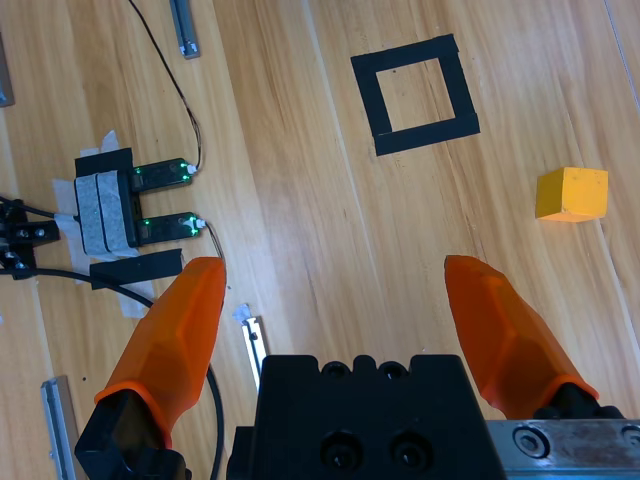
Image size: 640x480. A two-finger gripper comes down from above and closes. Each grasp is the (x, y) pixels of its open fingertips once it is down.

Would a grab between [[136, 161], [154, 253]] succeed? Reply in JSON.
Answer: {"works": true}

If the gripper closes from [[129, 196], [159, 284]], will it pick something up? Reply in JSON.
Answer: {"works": false, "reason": "finger_hits_object"}

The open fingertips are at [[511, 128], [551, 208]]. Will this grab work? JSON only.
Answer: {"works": false, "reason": "finger_hits_object"}

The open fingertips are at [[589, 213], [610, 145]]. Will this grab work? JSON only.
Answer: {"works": false, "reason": "finger_hits_object"}

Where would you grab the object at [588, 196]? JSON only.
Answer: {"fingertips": [[562, 239], [577, 160]]}

